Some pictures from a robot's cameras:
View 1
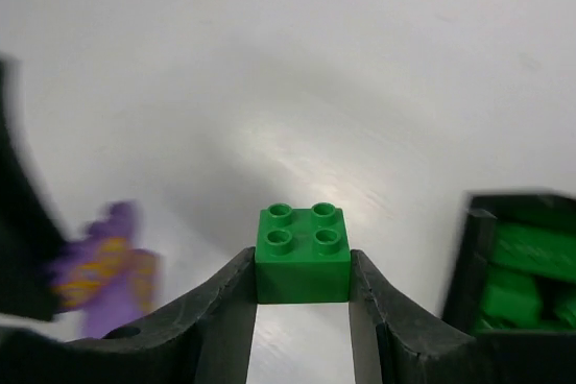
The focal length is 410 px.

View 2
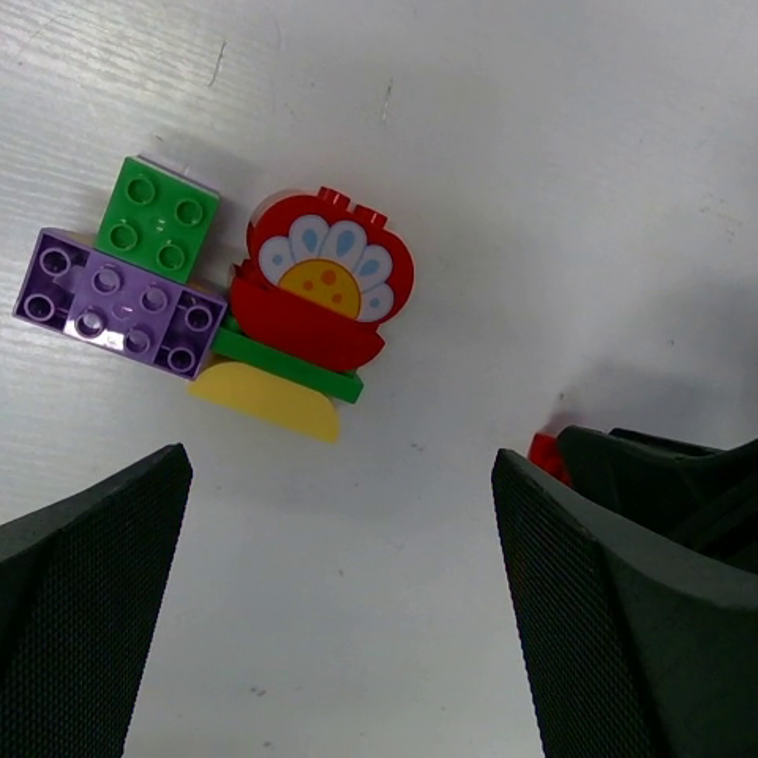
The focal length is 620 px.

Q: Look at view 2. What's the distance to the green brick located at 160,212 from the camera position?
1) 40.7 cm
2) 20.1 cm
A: 2
